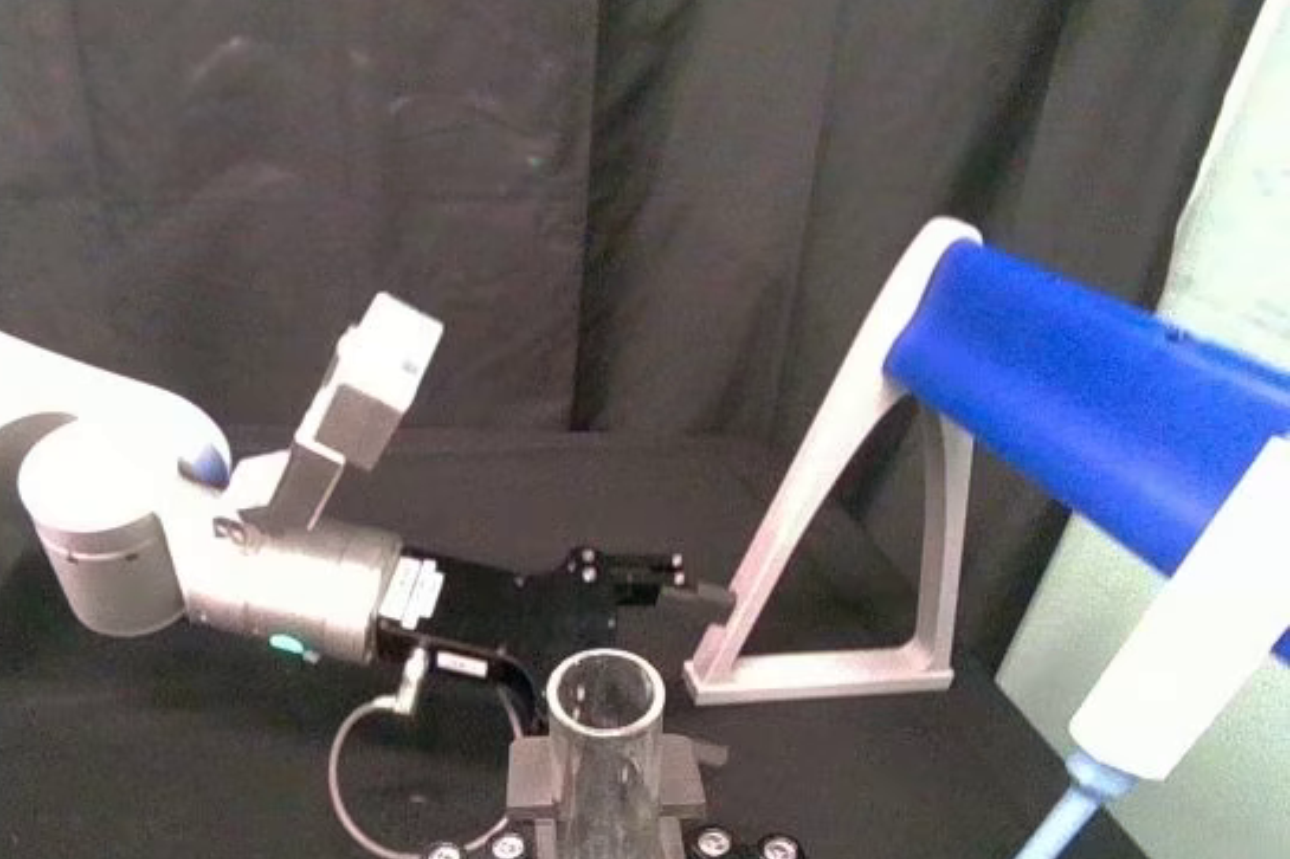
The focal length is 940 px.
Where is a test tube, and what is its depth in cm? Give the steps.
Location: (604, 692)
Opposite edges: (557, 802), (659, 802)
Apparent span = 659 - 557 = 102 px
True span ≈ 1.7 cm
Distance from the camera = focal length * true span / apparent span = 940 * 1.7 / 102 = 15.7 cm
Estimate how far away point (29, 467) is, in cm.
36.7
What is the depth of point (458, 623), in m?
0.382
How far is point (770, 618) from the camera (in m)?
0.618
